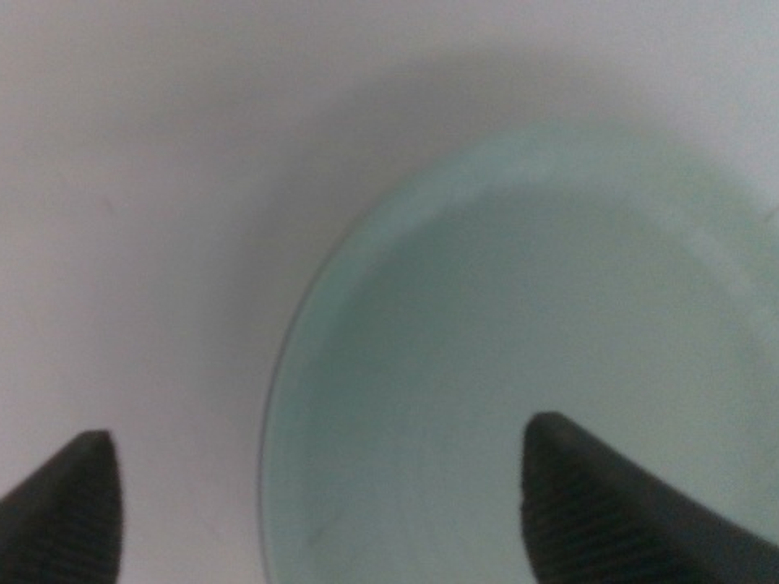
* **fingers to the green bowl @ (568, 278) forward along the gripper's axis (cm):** 11.6
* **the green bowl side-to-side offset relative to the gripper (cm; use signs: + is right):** 7.9
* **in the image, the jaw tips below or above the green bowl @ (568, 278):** below
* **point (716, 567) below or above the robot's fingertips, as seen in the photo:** below
